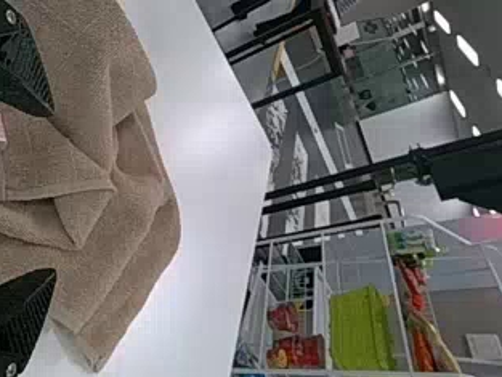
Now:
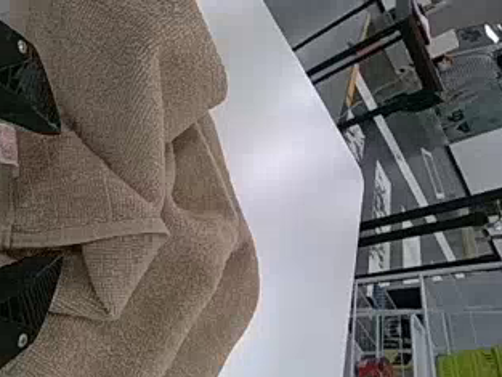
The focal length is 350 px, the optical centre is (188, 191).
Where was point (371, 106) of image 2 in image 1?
[294, 82]
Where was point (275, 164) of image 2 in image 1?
[196, 139]
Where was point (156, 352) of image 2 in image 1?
[108, 269]
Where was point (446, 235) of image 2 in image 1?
[351, 198]
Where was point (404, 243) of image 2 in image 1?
[316, 206]
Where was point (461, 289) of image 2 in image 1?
[353, 243]
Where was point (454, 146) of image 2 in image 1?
[363, 122]
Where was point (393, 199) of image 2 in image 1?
[309, 169]
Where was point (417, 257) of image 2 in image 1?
[327, 218]
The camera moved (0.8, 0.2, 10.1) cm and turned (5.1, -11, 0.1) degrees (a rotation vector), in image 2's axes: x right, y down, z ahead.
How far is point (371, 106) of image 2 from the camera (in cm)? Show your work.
Match in image 1: (294, 82)
Lens distortion: small
Without the rotation = (294, 82) rotated by (-5.1, 11, -0.1) degrees = (369, 108)
Shift in x = 369 - 371 = -2 px, too small to triangulate
Depth by eye ≈ 482.0 cm
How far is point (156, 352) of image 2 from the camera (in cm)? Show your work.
Match in image 1: (108, 269)
Lens distortion: small
Without the rotation = (108, 269) rotated by (-5.1, 11, -0.1) degrees = (176, 300)
Shift in y = 300 - 352 = -52 px
Pixels from centre = 300 - 191 = 109 px
Depth = (focal length × move down - pixels from centre × move ahead) / shift = (350 × 0.2 - 109 × 10.1) / (-52) = (70 - 1100.9) / (-52) = -1030.9 / (-52) = 19.8 cm
